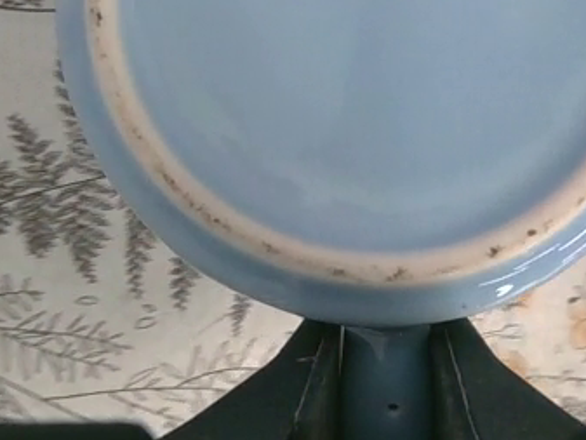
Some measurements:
camera range to pixel (159, 256) ... 218 mm
pixel (414, 134) camera depth ... 109 mm
shallower of pixel (32, 346) and pixel (477, 282) ... Pixel (477, 282)
range pixel (477, 282) to pixel (579, 13) ... 44 mm
pixel (564, 122) or pixel (23, 39) farther away ... Pixel (23, 39)
lens-to-pixel (579, 13) distance ... 107 mm
point-to-point distance pixel (32, 346)–pixel (23, 39) ... 81 mm
